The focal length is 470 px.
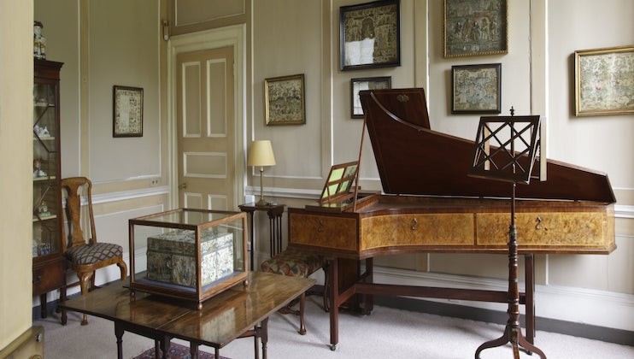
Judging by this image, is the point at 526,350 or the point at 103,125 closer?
the point at 526,350

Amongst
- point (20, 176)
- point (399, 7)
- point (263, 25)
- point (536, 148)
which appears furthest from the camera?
point (263, 25)

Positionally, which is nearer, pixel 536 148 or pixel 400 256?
pixel 536 148

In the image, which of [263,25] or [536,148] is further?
[263,25]

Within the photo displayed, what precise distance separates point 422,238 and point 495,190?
68 centimetres

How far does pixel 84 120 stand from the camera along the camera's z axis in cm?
452

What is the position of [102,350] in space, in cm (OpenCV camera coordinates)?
(-154, 123, 340)

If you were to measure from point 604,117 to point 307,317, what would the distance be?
9.08 ft

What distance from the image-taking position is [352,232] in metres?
3.02

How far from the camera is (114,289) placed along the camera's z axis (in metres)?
2.08

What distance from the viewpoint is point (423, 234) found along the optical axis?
3129mm

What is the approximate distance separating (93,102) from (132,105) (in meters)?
0.46

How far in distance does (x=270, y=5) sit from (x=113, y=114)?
1.93m

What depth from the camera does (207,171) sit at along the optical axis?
17.3ft

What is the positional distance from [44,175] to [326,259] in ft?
7.74

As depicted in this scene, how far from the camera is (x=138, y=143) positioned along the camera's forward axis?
5117 mm

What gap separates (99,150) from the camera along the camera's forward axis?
4.68 m

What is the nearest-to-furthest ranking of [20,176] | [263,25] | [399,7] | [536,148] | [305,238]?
[20,176], [536,148], [305,238], [399,7], [263,25]

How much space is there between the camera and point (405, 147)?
3.31 meters

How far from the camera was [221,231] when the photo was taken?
194 cm

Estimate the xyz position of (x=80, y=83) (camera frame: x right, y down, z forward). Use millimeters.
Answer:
(-2236, -910, 4477)

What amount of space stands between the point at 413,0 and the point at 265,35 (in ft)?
5.07

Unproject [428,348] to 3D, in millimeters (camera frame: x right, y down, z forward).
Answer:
(799, 1209, 3389)
